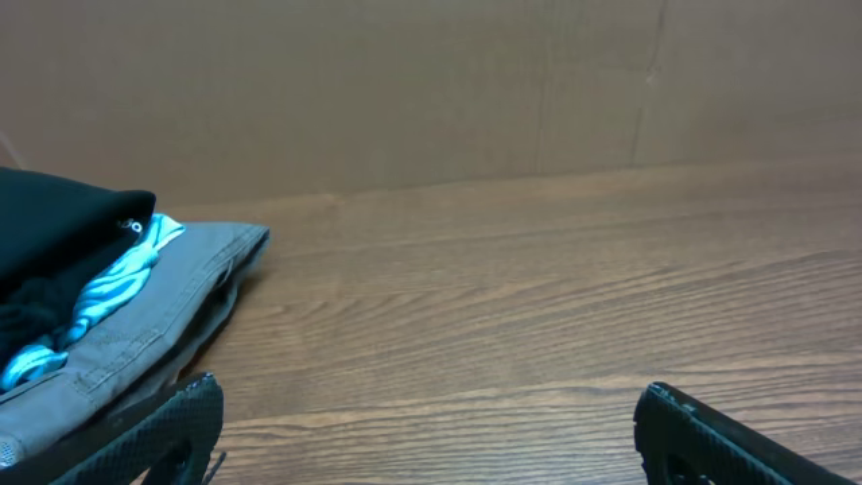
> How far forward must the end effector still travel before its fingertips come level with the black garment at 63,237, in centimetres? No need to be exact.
Looks like 19 cm.
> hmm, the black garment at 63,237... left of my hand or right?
Pretty sure it's left.
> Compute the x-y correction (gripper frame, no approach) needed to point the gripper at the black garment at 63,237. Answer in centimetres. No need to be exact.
The gripper should go 24 cm to the left and 5 cm down.
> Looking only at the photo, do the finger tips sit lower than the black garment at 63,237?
Yes.
